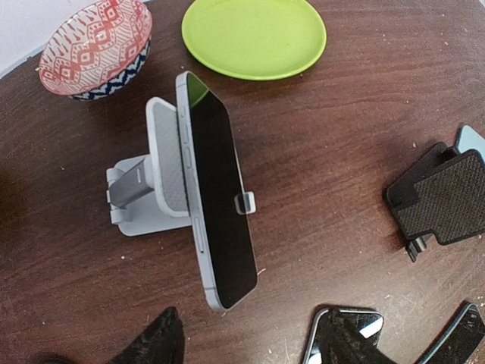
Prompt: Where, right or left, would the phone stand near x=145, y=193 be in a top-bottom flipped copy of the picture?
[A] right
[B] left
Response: B

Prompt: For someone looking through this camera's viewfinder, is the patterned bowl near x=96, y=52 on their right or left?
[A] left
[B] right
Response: A

